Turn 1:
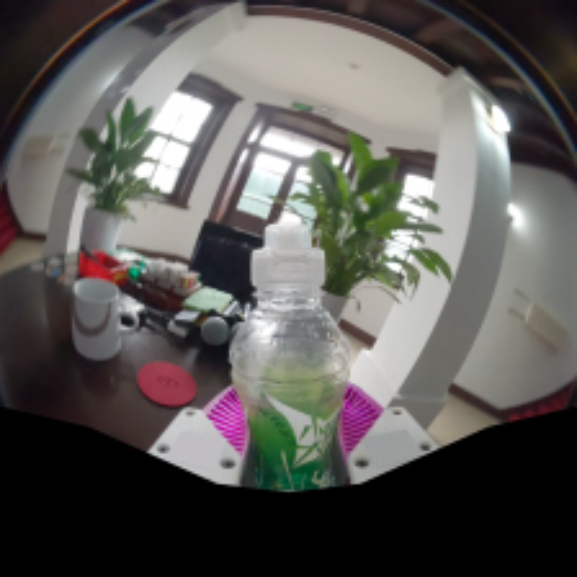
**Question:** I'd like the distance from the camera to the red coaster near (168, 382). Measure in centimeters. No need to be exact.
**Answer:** 26

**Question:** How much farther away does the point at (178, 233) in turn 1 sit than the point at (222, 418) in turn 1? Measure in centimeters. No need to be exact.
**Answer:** 309

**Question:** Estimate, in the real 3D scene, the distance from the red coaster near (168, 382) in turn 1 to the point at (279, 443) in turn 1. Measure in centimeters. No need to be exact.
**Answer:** 25

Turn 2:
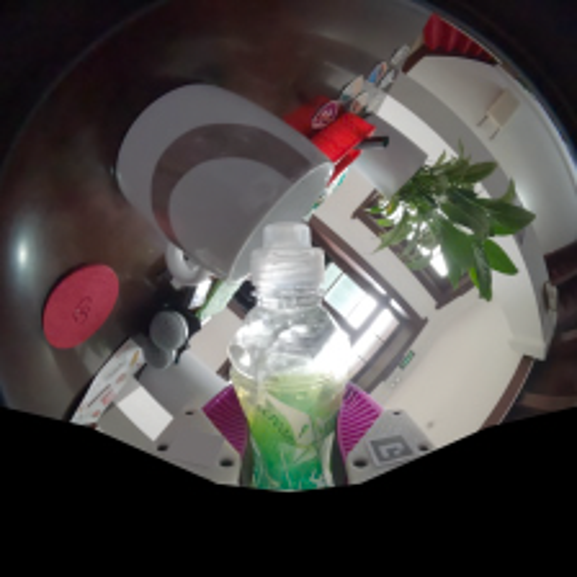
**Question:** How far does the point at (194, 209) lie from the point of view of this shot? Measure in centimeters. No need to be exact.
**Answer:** 8

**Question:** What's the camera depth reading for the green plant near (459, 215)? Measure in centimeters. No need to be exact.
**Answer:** 33

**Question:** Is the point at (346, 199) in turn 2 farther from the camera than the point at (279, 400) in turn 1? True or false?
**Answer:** true

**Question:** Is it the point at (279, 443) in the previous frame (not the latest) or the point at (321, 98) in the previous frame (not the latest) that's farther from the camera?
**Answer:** point at (321, 98) in the previous frame (not the latest)

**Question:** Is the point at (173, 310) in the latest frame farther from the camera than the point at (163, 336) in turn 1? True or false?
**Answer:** false

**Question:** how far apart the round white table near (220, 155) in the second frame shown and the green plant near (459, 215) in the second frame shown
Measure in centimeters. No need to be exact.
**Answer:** 46

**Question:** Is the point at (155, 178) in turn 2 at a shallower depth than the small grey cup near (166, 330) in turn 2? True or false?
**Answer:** true

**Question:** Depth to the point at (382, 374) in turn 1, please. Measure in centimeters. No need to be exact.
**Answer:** 109

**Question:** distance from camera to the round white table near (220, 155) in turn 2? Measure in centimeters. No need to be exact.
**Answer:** 7

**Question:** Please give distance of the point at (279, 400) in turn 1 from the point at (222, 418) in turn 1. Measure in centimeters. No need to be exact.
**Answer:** 3

